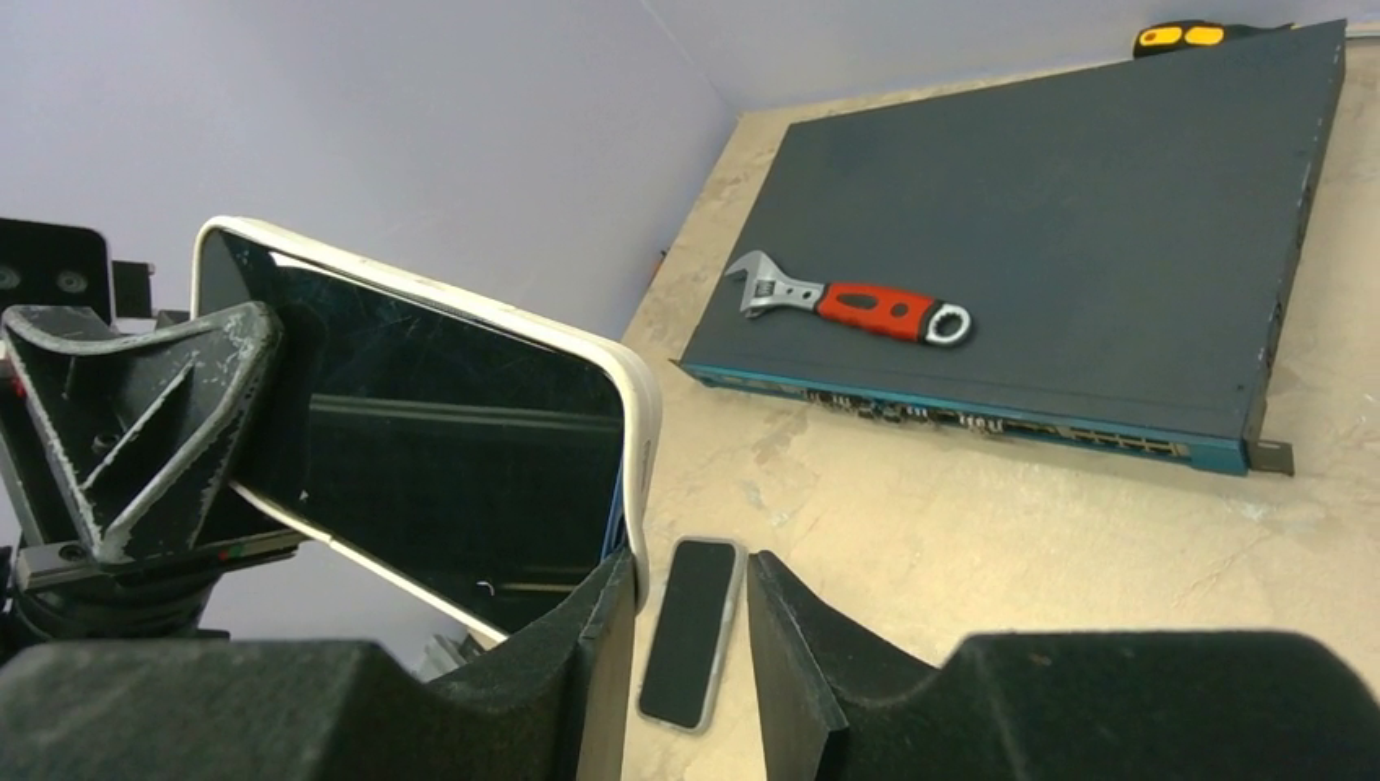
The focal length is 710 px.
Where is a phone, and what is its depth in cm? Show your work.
Position in the image: (697, 606)
Endpoints: (670, 725), (713, 539)
Span in pixels = sqrt((713 - 670)**2 + (725 - 539)**2) = 191 px
Real span ~ 14.8 cm
Distance = focal length * real span / span in pixels = 710 * 14.8 / 191 = 55.0 cm
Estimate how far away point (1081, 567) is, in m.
0.425
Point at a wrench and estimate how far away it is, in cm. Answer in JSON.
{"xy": [894, 313], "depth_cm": 53.0}
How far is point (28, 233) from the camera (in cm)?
24.5
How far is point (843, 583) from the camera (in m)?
0.519
